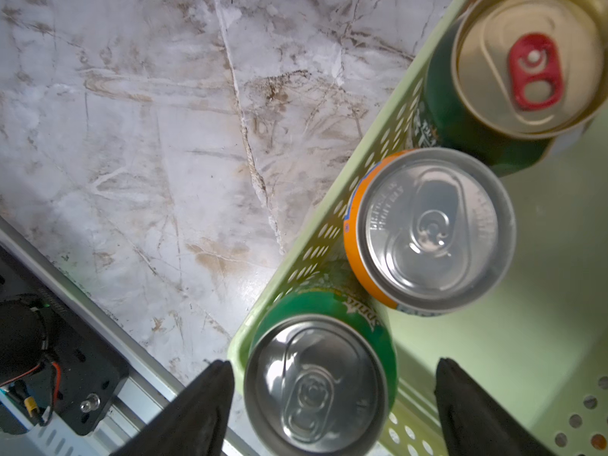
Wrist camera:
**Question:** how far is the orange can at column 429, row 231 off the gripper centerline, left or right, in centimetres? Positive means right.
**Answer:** 3.3

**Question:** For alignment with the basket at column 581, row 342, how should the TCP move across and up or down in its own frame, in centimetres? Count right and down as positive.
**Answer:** [17.7, 6.4]

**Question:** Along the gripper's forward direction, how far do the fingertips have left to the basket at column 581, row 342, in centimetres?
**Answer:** 6.9

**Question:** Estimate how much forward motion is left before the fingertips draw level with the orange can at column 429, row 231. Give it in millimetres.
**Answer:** 19

